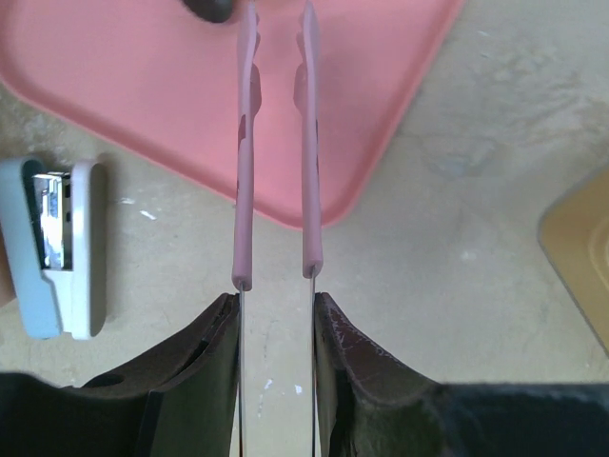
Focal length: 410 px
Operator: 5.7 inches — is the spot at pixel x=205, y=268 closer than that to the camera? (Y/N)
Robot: N
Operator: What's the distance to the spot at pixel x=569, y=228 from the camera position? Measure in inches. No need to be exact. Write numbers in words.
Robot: Ten inches
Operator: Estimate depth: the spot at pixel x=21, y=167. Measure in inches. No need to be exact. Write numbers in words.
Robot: Eight inches
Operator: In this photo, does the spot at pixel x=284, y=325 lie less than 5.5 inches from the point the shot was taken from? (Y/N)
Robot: N
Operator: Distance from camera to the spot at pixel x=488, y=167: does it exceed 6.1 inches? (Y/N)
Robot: Y
